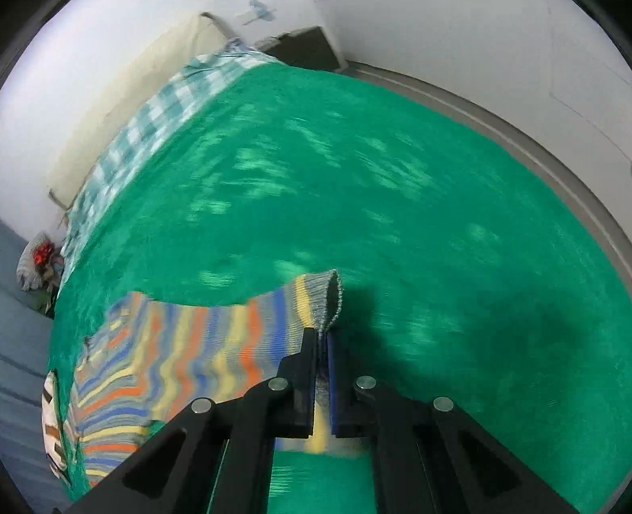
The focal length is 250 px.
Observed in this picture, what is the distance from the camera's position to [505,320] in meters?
0.095

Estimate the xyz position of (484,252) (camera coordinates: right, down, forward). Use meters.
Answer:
(0.093, -0.004, 0.114)

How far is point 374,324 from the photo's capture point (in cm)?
12.9

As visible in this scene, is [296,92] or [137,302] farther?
[296,92]

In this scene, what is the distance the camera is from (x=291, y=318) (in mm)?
145

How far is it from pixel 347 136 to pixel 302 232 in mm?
103

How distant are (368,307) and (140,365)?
9.88 inches

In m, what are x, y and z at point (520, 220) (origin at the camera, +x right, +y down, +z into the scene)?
(0.119, -0.023, 0.107)

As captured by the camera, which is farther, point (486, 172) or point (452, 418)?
point (486, 172)

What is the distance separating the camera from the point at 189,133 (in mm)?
518

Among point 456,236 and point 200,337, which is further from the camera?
point 200,337

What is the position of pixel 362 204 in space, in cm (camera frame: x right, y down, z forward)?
(3.2, -3.6, 16.6)

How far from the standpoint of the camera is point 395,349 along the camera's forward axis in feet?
0.389

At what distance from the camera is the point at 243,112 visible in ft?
1.249

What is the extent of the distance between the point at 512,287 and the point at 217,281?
216 millimetres

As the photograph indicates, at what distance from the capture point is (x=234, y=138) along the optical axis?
0.329 m

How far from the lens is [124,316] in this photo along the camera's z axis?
0.256m

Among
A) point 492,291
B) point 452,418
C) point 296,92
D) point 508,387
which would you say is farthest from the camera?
point 296,92

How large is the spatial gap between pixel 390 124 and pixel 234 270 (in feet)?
0.600

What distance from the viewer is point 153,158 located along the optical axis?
2.097ft

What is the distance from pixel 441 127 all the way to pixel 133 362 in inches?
15.26

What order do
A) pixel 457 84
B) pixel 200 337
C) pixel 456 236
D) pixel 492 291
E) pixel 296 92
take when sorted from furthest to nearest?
pixel 457 84
pixel 296 92
pixel 200 337
pixel 456 236
pixel 492 291

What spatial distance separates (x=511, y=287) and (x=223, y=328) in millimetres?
190
